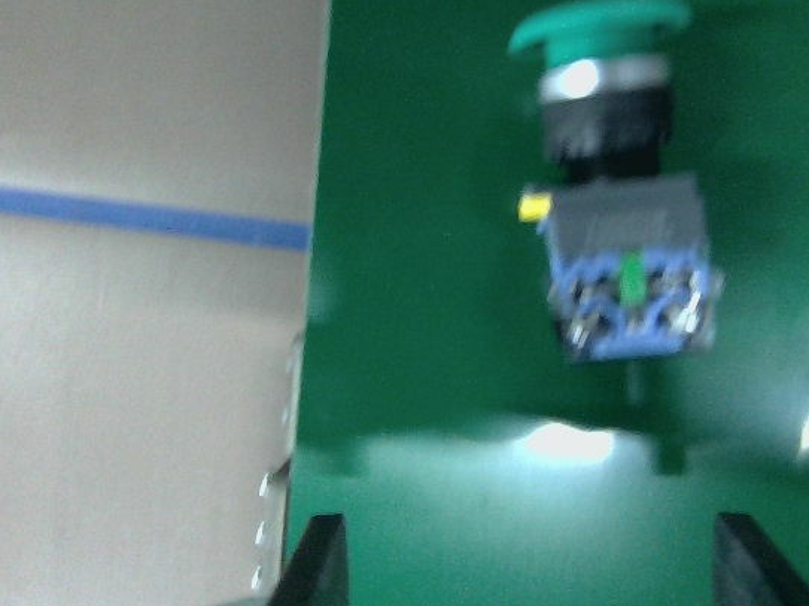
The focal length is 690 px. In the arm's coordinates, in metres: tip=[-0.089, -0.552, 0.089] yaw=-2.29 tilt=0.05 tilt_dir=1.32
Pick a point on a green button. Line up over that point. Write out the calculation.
Green button: at (611, 177)
Where the gripper would land: (531, 497)
Gap right in the picture ≈ 0.018 m
Gap up in the picture ≈ 0.082 m
Picture right, in the arm's axes = (cos(yaw), sin(yaw)) = (cos(-2.29), sin(-2.29)) = (-0.659, -0.752)
Picture up, in the arm's axes = (-sin(yaw), cos(yaw)) = (0.752, -0.659)
Move = gap right × picture right + gap up × picture up = 0.018 × (-0.659, -0.752) + 0.082 × (0.752, -0.659) = (0.050, -0.068) m
Goal = tip + move = (-0.089, -0.552) + (0.050, -0.068) = (-0.039, -0.620) m
Distance to move = √(0.050² + (-0.068)²) = 0.084 m
Lined up to begin with (within 0.02 m)? 0.084 ≥ 0.02, so no
